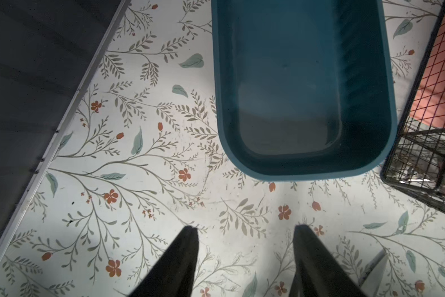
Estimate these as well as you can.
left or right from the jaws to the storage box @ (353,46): right
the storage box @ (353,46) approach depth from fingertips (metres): 0.17
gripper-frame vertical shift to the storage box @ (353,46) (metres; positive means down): -0.07
